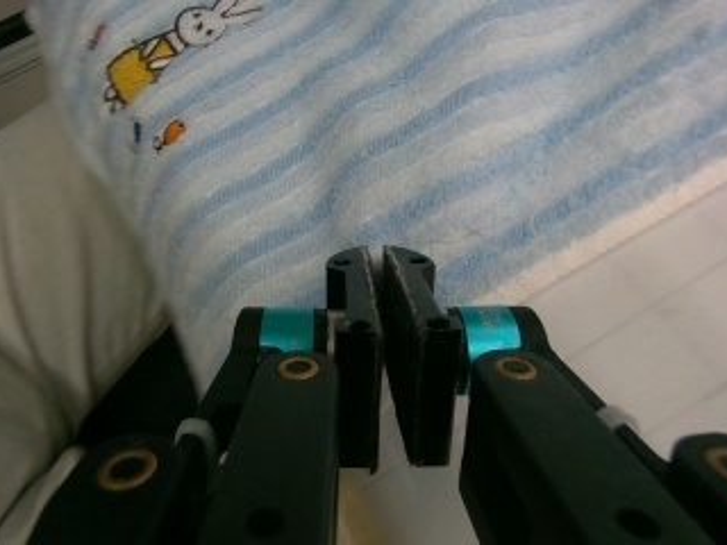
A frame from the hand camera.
Say which is more distant from the camera: the spot at (173, 37) or the spot at (244, 371).
(a) the spot at (173, 37) (b) the spot at (244, 371)
-> (a) the spot at (173, 37)
Please compare the spot at (496, 491) and the spot at (221, 26) and say which is nearer to the camera.
(a) the spot at (496, 491) (b) the spot at (221, 26)
-> (a) the spot at (496, 491)
how far away is the spot at (246, 471) from the camera in this shot
(a) 0.087 meters (b) 0.050 meters
-> (b) 0.050 meters
Roughly how far is the spot at (248, 85) from the spot at (316, 87) in the actual scene?
(a) 0.005 meters (b) 0.023 meters (c) 0.011 meters
-> (b) 0.023 meters
depth from camera for the spot at (248, 85)
(a) 0.080 meters (b) 0.163 meters (c) 0.040 meters (d) 0.020 meters
-> (b) 0.163 meters
